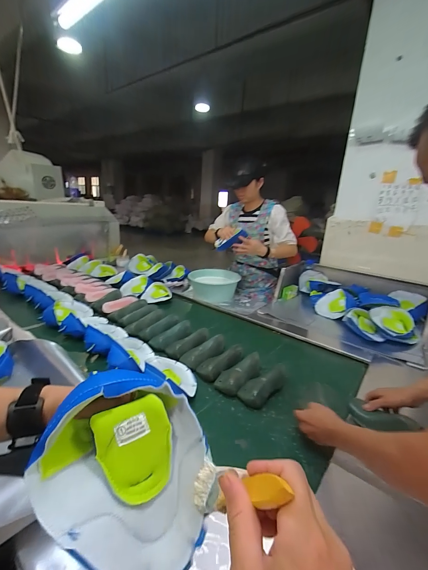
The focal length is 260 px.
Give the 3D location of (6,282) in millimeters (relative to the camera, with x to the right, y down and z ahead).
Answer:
(-1227, -18, 1532)

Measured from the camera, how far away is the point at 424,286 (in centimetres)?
139.6

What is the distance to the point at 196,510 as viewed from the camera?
27.2 cm

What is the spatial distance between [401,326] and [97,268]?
1.86m

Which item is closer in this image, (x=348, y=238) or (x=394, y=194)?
(x=394, y=194)

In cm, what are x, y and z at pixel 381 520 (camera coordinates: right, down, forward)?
(30.7, 43.4, 47.6)

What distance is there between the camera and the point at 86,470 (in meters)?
0.27

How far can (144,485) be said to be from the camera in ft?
0.90

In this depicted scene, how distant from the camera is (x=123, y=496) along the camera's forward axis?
0.856ft

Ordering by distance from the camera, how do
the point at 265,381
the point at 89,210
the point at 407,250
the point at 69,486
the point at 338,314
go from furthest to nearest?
the point at 89,210 → the point at 407,250 → the point at 338,314 → the point at 265,381 → the point at 69,486

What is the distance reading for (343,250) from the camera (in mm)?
1686

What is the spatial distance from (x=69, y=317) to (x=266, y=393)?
32.93 inches

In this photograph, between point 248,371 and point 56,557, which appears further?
point 248,371

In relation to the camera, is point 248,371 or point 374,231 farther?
point 374,231

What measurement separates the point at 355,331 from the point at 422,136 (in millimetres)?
908

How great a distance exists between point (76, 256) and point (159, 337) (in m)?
1.43

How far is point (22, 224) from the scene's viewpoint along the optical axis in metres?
1.73

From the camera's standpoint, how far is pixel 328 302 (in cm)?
141.3

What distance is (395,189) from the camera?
57.13 inches

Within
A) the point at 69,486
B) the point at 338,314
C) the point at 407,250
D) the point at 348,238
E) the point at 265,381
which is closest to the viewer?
the point at 69,486

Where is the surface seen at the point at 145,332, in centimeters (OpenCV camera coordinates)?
(-28.5, 19.9, 107.3)

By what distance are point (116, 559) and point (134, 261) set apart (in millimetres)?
1818

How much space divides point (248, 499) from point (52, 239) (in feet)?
7.18
